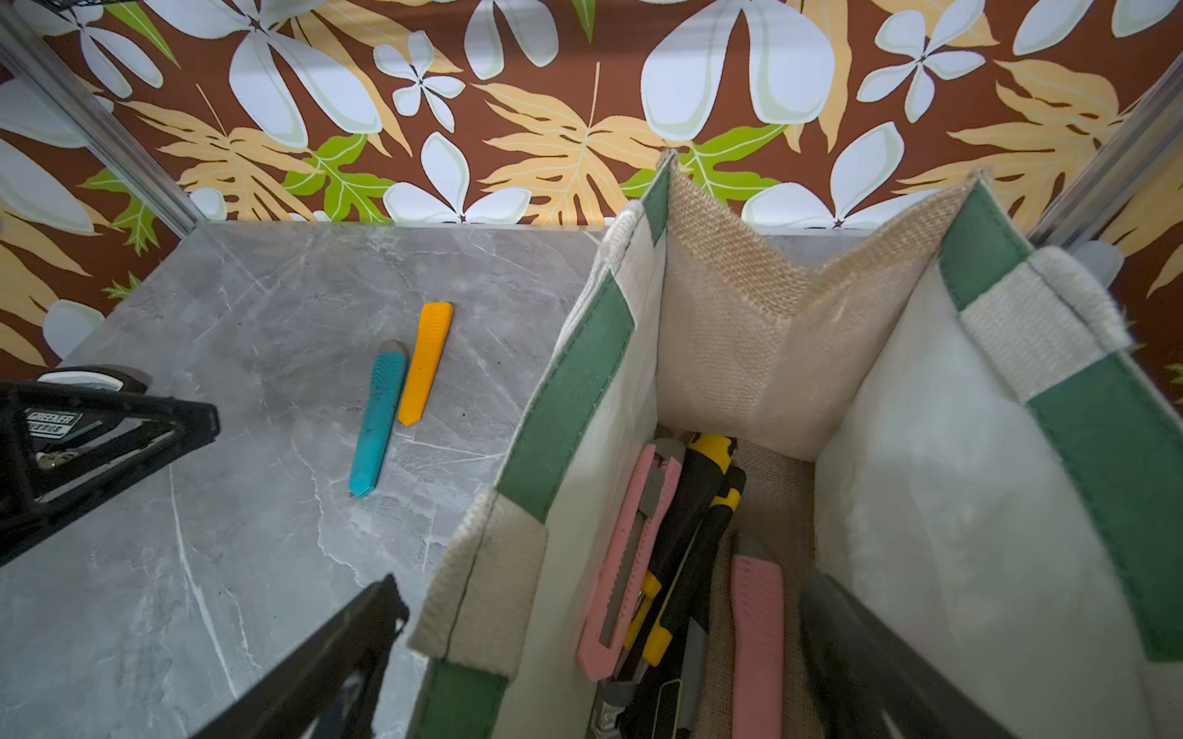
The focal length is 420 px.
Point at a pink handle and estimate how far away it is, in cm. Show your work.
Location: (758, 589)
Opposite edges: (735, 647), (783, 647)
Size in pixels = 783 - 735 = 48 px
True size ≈ 3.0 cm
Depth = focal length × true size / size in pixels = 420 × 3.0 / 48 = 26.2 cm
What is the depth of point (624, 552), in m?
0.271
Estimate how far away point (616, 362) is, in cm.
16.7
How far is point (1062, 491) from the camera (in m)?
0.128
